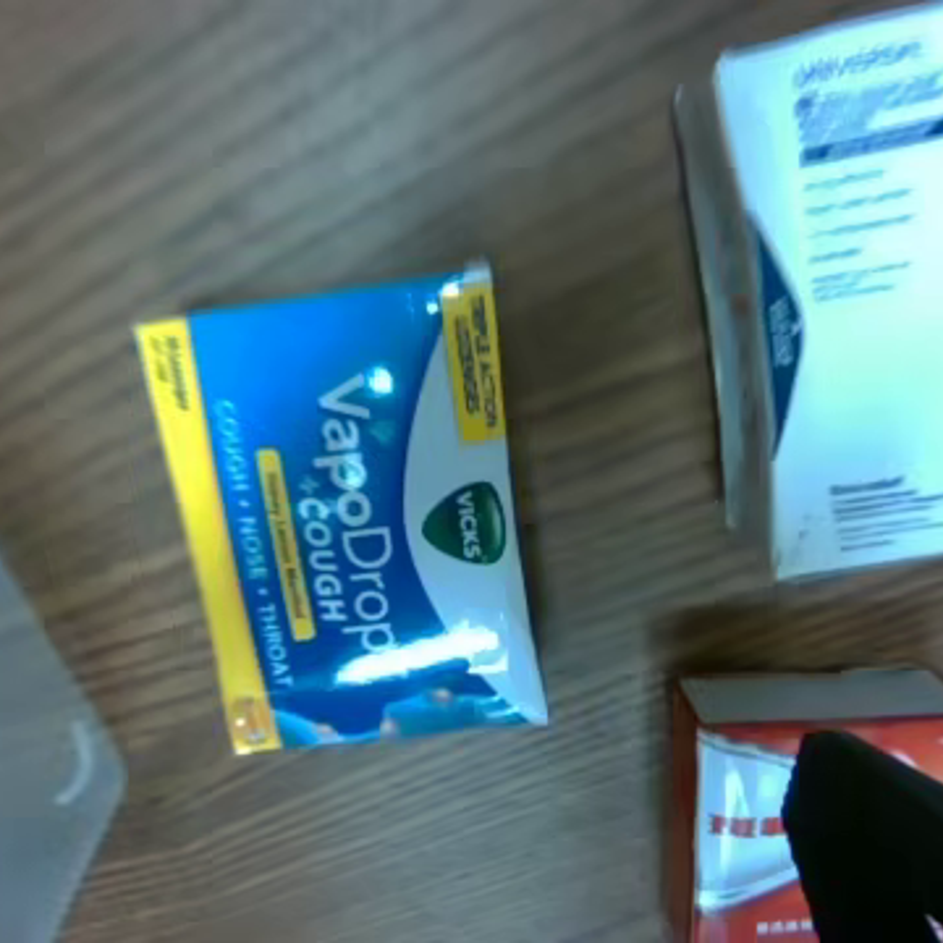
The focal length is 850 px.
**Question:** Along whichever side is longest, how long is the blue lozenge box at (331, 415)?
a. 109 mm b. 200 mm
**Answer:** a

**Question:** Does the width of the blue lozenge box at (331, 415) exceed 100 mm?
a. No b. Yes
**Answer:** a

**Question:** For this image, determine the depth of the blue lozenge box at (331, 415).
a. 113 mm b. 317 mm c. 189 mm
**Answer:** c

